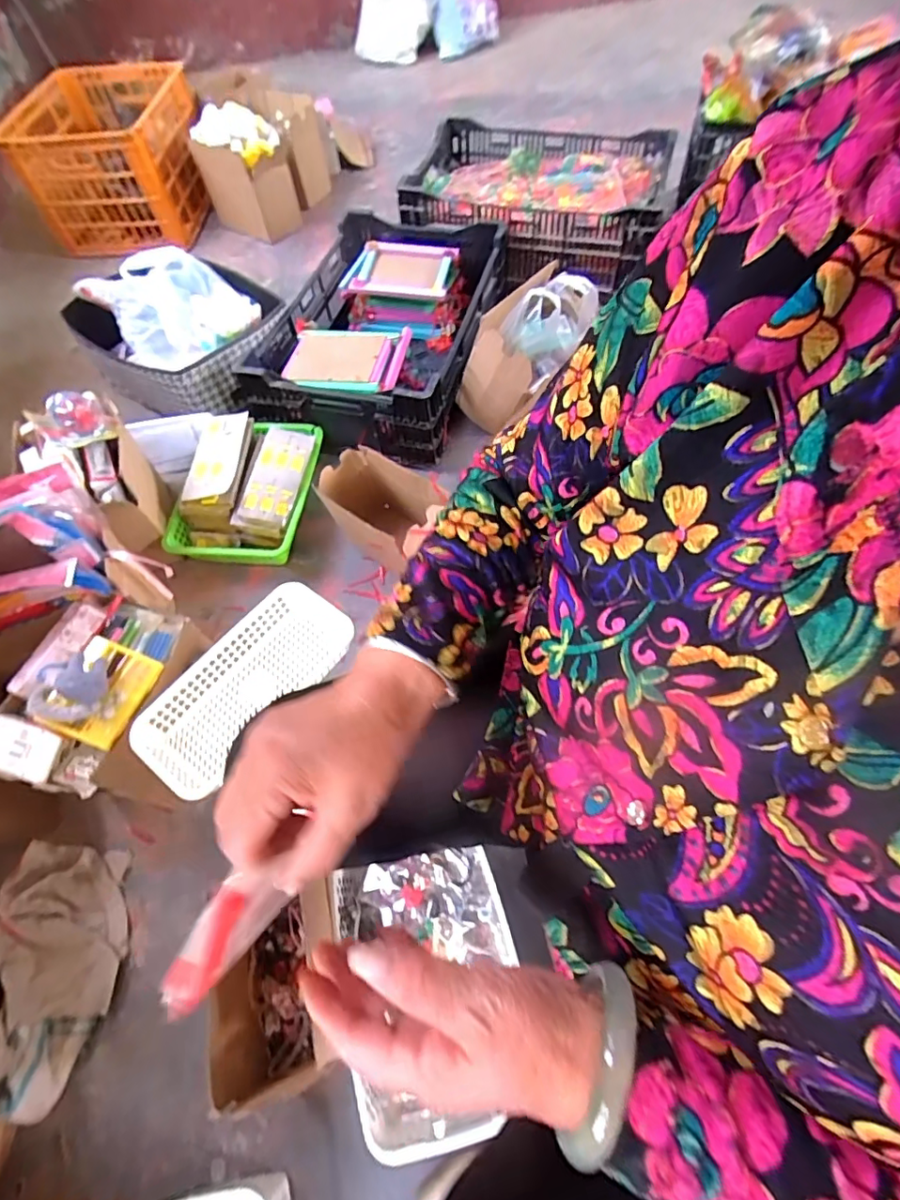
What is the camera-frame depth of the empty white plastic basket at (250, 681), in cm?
65.4
